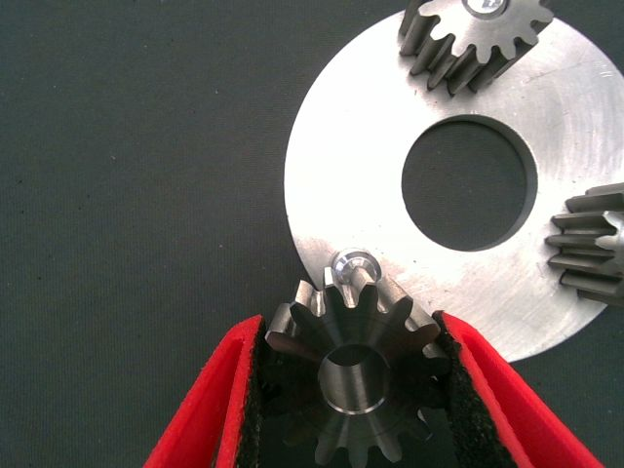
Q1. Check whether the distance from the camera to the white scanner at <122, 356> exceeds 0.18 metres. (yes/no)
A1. I can't tell, because I don't see any white scanner.

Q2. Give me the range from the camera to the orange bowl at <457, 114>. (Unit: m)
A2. I can't answer that: there isn't an orange bowl in the photo.

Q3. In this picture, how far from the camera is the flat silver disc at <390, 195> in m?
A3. 0.138 metres

